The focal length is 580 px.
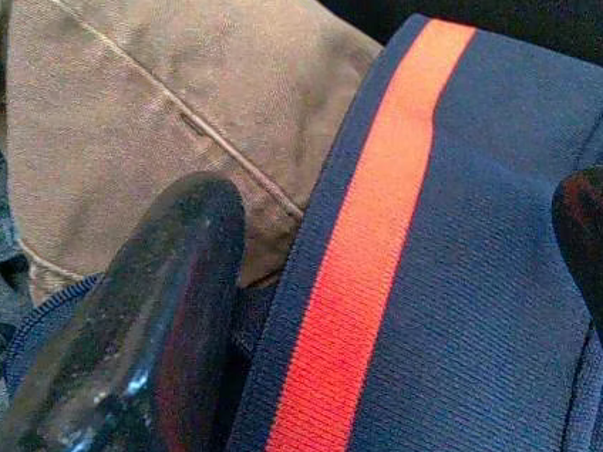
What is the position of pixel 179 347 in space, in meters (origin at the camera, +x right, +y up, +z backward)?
(-0.014, -0.014, -0.066)

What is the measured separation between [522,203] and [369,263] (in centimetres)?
3.7

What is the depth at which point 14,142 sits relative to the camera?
139mm

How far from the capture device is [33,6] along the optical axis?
0.436 feet

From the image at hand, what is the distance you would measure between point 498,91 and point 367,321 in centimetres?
8.0

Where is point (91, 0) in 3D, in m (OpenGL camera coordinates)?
(-0.049, 0.053, -0.133)

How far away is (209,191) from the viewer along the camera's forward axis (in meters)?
0.088

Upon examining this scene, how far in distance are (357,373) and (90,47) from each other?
9.4cm

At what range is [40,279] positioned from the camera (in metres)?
0.138

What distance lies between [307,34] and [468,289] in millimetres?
84

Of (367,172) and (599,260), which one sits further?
(367,172)

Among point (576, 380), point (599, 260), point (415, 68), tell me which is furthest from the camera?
point (415, 68)

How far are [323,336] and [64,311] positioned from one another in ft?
0.163

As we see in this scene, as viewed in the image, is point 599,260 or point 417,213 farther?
point 417,213

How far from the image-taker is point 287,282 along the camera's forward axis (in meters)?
0.109

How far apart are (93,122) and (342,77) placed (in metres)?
0.068

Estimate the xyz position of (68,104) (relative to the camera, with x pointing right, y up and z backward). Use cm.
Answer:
(-5.5, 2.9, -13.5)

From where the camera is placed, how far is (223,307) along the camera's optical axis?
0.277 feet

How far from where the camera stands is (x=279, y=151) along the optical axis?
141 mm

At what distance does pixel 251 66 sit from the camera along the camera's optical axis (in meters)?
0.142

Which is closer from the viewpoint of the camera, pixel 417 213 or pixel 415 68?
pixel 417 213

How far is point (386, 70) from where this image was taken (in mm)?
146

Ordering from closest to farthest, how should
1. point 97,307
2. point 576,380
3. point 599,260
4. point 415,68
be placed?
1. point 97,307
2. point 599,260
3. point 576,380
4. point 415,68
